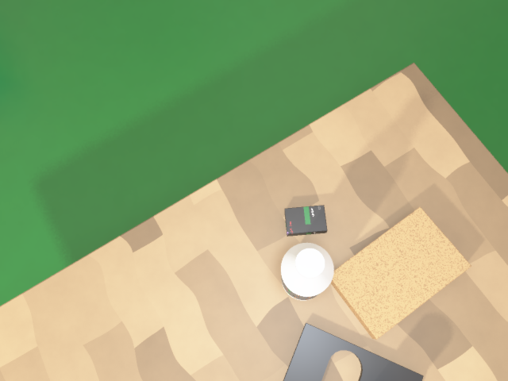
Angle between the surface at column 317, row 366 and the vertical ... 90°
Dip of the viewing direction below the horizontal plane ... 73°
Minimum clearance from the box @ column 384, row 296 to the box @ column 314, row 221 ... 49mm
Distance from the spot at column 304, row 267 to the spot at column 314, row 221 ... 182mm
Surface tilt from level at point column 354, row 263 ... 0°
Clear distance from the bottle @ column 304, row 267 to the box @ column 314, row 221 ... 32mm
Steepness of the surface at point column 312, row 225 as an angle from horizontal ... 0°
